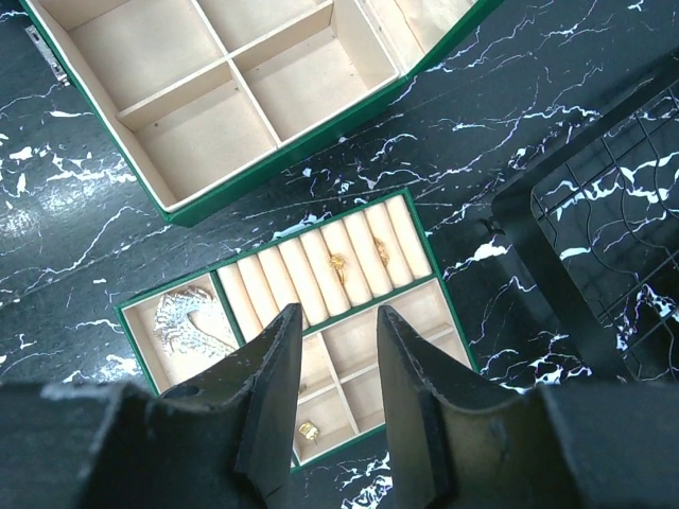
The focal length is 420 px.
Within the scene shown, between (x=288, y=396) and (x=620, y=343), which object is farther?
(x=620, y=343)

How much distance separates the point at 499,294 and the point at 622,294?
4.46 inches

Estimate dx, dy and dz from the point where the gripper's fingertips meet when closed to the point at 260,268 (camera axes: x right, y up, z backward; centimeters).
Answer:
(-5.6, 1.3, -14.0)

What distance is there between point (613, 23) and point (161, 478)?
44.5 centimetres

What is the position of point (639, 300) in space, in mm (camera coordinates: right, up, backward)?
(253, -36, -352)

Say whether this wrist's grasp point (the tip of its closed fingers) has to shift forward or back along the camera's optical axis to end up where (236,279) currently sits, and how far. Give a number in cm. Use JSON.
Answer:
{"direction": "forward", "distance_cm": 13.5}

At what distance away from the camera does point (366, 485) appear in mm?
321

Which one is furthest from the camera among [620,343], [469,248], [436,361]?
[620,343]

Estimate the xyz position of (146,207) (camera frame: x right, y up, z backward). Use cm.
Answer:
(-14.0, 3.7, -29.4)

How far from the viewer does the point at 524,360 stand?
1.108 ft

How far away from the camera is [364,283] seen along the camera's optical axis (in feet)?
0.976

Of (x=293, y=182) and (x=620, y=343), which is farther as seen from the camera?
(x=620, y=343)

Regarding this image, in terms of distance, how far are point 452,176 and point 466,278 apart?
81 mm

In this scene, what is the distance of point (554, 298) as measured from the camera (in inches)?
12.12

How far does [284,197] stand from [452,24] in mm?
156

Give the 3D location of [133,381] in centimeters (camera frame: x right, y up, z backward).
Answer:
(-15.0, -8.7, -29.4)

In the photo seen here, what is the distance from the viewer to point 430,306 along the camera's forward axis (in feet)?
1.037

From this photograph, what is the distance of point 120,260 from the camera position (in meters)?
0.292

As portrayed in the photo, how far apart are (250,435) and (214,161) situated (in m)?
0.261

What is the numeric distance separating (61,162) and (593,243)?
413 mm

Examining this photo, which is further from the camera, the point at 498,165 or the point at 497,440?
the point at 498,165

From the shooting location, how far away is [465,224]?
12.91 inches

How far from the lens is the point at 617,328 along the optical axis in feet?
1.144

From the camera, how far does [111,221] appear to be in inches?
11.44

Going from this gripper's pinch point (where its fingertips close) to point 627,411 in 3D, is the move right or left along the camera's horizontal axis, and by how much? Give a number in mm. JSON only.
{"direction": "right", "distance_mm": 24}

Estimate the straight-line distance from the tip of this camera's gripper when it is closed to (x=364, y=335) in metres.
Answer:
0.167

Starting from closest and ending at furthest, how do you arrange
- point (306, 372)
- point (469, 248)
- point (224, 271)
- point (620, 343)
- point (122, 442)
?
point (122, 442)
point (224, 271)
point (306, 372)
point (469, 248)
point (620, 343)
